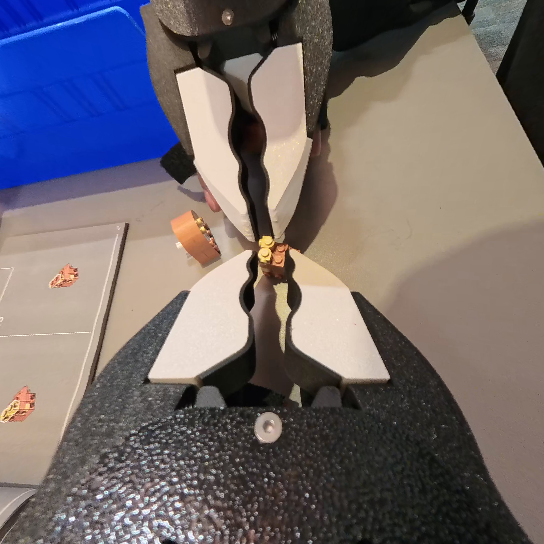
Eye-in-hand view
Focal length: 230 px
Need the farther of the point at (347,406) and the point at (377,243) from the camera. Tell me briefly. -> I think the point at (377,243).
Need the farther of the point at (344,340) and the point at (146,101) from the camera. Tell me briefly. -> I think the point at (146,101).
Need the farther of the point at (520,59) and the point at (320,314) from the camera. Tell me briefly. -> I think the point at (520,59).
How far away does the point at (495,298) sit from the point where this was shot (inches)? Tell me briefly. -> Approximately 5.4 in.
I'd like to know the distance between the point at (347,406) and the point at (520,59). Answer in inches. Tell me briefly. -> 11.4 in or so.
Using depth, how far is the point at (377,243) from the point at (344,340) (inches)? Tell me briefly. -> Somewhere around 4.3 in.
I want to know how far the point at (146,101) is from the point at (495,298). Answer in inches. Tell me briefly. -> Somewhere around 10.7 in.
